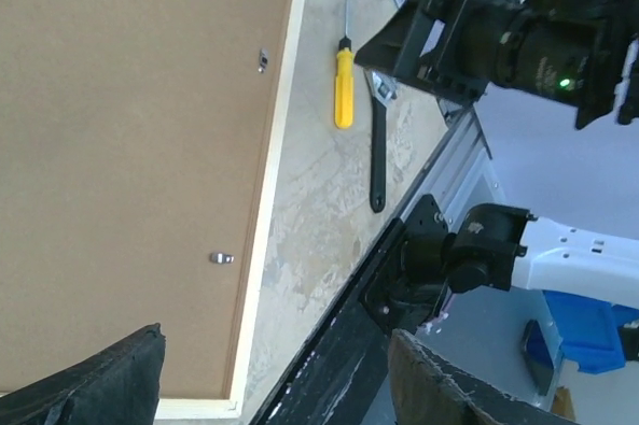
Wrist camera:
| the screwdriver distance from fingertips | 40cm. |
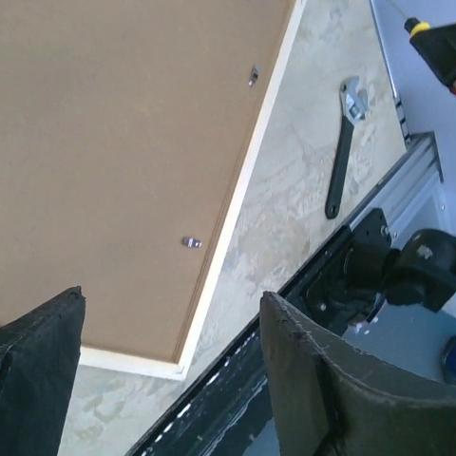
| the screwdriver distance from fingertips | 41cm. |
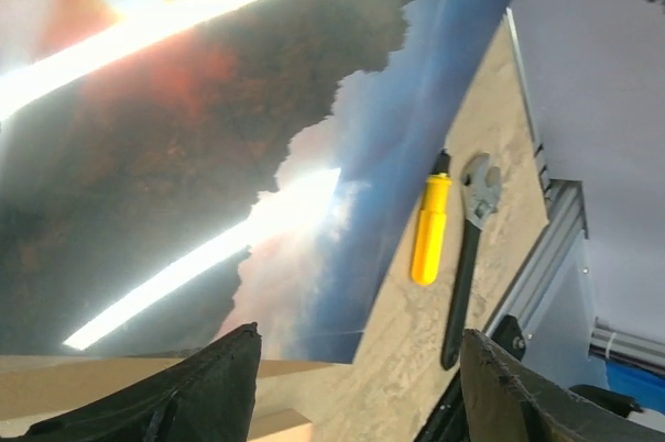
| the yellow-handled screwdriver distance from fingertips | 22cm. |
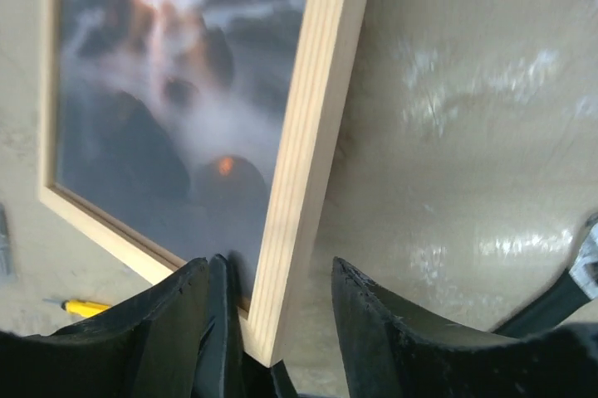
| the yellow-handled screwdriver distance from fingertips | 43cm. |
